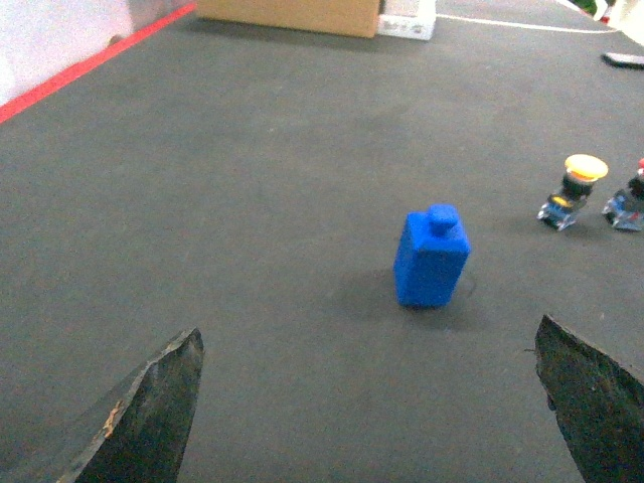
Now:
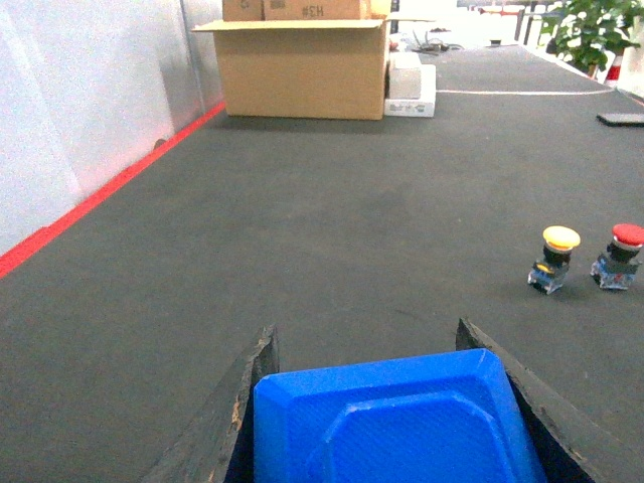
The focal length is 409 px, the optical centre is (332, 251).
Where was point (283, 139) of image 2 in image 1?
[262, 48]
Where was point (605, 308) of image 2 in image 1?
[620, 248]
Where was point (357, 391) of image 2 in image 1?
moved
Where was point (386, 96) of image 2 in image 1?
[381, 11]
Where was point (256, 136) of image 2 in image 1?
[231, 42]
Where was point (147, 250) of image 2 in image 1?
[100, 156]
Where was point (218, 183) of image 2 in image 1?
[187, 90]
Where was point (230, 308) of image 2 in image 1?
[202, 226]
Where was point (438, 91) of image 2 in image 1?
[436, 14]
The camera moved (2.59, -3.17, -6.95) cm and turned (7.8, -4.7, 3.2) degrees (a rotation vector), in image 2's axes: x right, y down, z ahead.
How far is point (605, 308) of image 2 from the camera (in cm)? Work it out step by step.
In image 1: (620, 248)
Lens distortion: small
With the camera's turn undone = (620, 248) rotated by (-7.8, 4.7, -3.2) degrees = (676, 287)
Disparity in x = 676 - 605 = 71 px
Pixels from centre = 676 - 332 = 344 px
Depth = (focal length * move right - pixels from centre * move ahead) / disparity = (409 * 2.59 - 344 * (-6.95)) / 71 = (1059.31 - (-2390.8)) / 71 = 3450.11 / 71 = 48.6 cm
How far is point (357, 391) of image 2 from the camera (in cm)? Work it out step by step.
In image 1: it moved, so can't triangulate
Depth ≈ 6.5 cm
